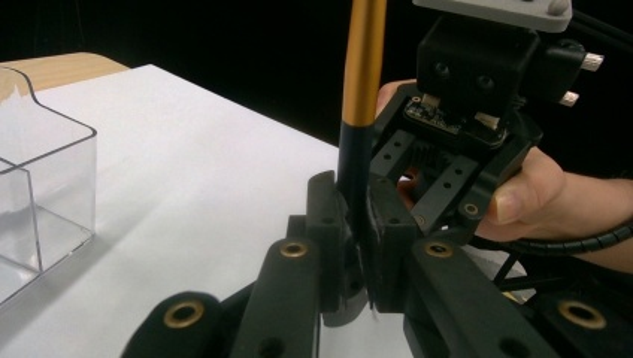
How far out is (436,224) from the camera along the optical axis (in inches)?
4.92

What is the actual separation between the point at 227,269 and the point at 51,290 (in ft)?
0.35

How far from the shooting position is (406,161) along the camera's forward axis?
0.503 ft

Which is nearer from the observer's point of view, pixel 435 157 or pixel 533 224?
pixel 435 157

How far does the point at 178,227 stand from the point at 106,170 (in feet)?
0.29

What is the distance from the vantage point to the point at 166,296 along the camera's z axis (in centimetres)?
21.4

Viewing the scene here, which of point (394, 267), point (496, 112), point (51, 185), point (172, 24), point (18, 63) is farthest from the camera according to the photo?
point (172, 24)

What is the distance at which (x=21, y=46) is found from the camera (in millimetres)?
1013

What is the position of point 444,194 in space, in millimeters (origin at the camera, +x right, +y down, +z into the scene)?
(51, 6, 129)

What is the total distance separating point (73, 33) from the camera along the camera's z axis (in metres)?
1.07

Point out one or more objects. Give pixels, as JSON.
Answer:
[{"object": "brush", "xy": [363, 67]}]

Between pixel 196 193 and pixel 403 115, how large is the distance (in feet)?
0.71

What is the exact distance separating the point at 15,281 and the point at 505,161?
0.844ft

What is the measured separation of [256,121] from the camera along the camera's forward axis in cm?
46.4

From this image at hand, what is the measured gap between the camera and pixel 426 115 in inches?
5.89

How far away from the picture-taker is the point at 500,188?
0.14 metres

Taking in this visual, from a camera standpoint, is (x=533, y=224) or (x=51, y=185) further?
(x=533, y=224)

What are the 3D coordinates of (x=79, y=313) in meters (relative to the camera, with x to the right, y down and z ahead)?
(-0.138, 0.078, 0.187)
